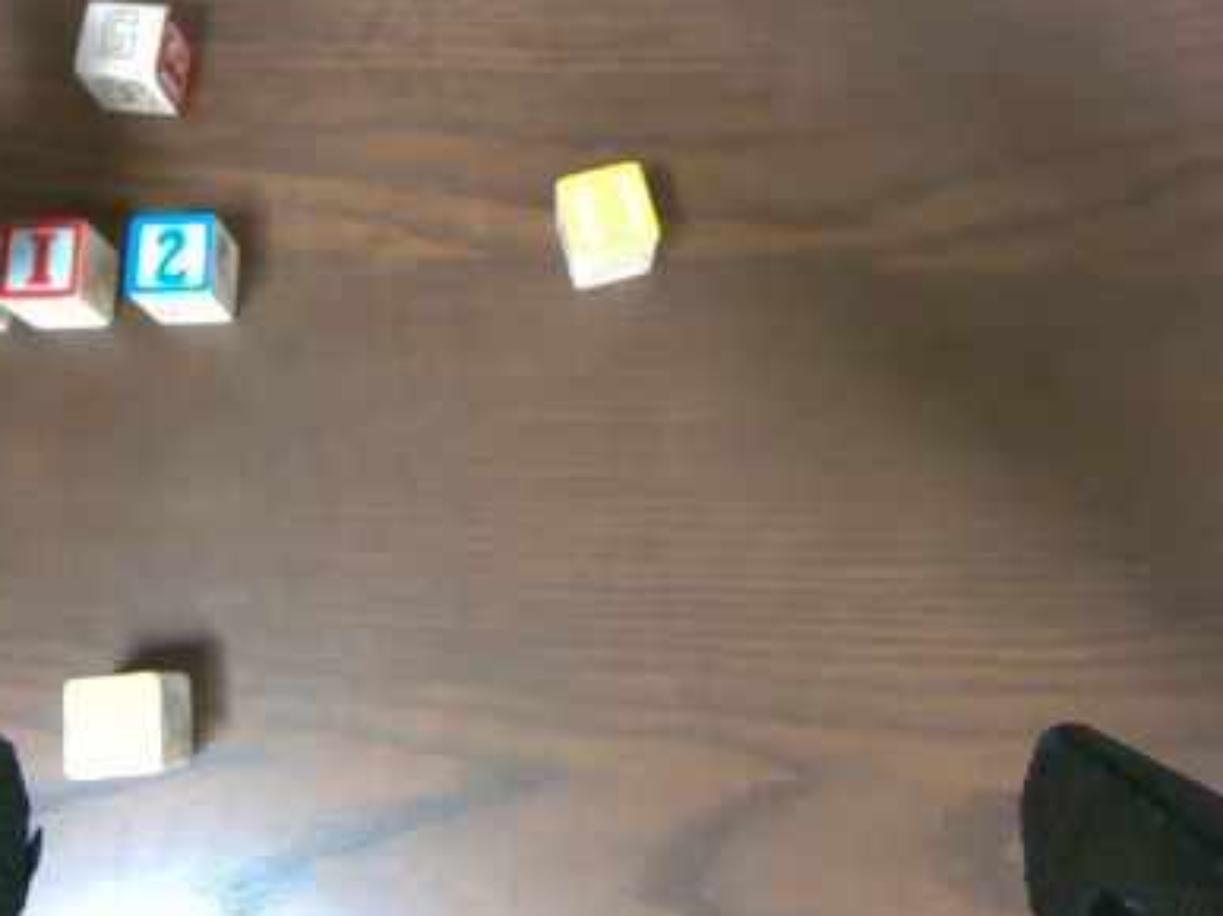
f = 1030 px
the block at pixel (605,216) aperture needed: 3.3cm.
